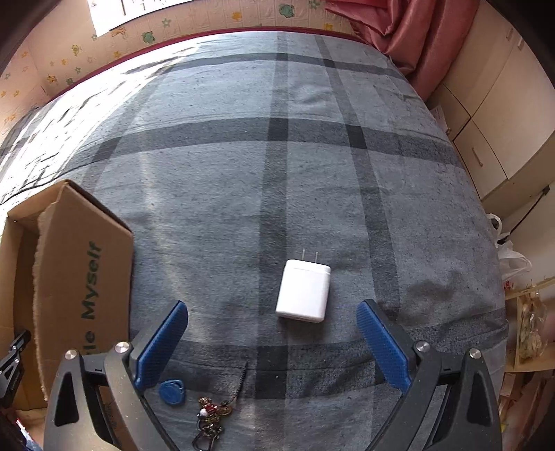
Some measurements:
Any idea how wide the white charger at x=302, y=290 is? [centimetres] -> Approx. 4.3 centimetres.
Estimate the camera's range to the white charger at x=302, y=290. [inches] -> Approx. 7.0 inches.
